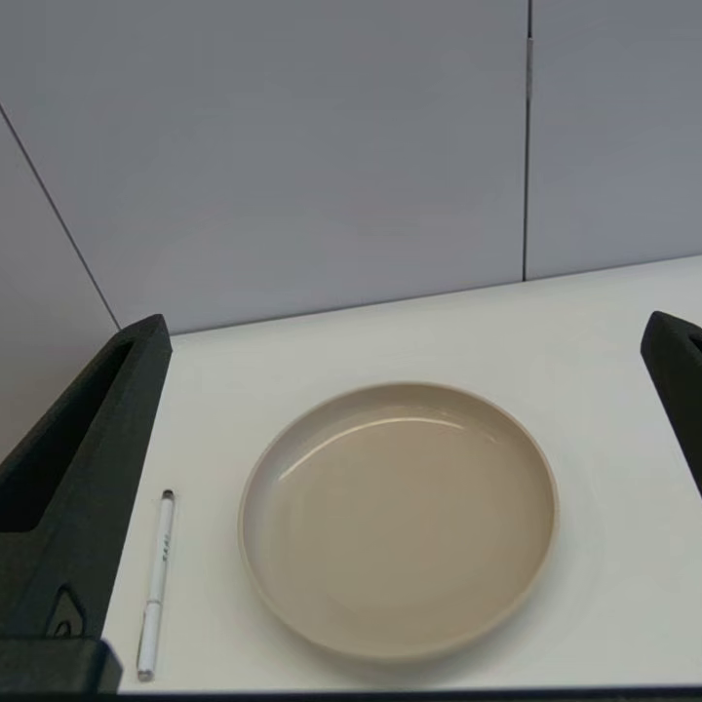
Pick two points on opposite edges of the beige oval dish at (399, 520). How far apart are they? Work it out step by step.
True size ≈ 20.9 cm
Edge pixels: (239, 522), (556, 522)
Size in the image = 556 - 239 = 317 px
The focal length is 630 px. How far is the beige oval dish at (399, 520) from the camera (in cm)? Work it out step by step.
Depth = focal length × true size / size in the image = 630 × 20.9 / 317 = 41.5 cm
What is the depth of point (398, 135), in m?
0.51
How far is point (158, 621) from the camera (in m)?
0.41
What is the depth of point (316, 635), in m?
0.37
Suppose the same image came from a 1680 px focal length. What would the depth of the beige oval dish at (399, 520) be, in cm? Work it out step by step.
Depth = focal length × true size / size in the image = 1680 × 20.9 / 317 = 110.8 cm
